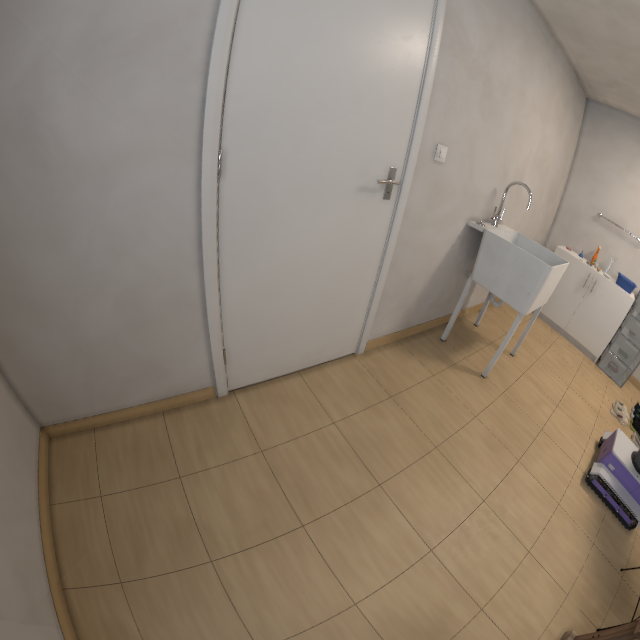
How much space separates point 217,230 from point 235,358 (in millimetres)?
608

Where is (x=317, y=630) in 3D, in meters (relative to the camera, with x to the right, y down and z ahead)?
(-0.008, 1.029, 0.583)

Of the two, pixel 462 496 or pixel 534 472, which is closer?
pixel 462 496

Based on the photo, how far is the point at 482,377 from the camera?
173.2cm

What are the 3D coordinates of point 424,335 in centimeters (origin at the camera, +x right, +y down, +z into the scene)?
(75.2, 11.1, 202.5)

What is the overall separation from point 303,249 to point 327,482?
3.132 feet

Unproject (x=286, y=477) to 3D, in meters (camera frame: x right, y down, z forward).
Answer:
(-0.137, 0.644, 1.080)

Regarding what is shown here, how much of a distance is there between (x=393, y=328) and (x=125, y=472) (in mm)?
1675

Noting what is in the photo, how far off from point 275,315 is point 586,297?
9.614ft

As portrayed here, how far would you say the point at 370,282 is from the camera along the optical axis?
1.463 metres

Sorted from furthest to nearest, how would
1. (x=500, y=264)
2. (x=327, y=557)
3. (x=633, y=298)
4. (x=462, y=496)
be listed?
(x=633, y=298) > (x=500, y=264) > (x=462, y=496) > (x=327, y=557)

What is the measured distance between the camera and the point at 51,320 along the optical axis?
71.8 cm

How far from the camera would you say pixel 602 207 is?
191.1 cm

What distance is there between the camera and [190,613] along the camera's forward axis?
55.5 cm

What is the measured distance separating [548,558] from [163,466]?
1801 millimetres

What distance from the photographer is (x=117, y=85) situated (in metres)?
0.471

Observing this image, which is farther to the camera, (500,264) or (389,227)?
(500,264)

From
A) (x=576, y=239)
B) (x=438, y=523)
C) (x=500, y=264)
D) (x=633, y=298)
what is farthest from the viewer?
(x=576, y=239)

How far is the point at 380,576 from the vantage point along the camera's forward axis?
0.768m

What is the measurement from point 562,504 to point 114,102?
2.464 meters

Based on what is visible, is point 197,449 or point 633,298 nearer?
point 197,449

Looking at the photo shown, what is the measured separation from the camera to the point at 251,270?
1.074 metres

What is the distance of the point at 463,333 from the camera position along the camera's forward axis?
2123mm
